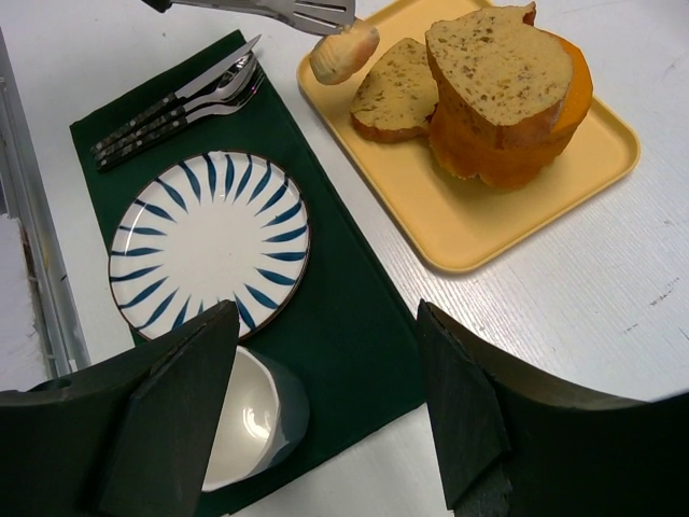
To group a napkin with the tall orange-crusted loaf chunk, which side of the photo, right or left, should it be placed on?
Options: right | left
right
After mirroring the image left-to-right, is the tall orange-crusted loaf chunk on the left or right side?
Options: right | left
left
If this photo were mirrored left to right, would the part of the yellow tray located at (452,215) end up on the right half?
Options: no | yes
no
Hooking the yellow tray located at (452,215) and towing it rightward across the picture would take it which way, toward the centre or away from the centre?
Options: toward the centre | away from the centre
away from the centre
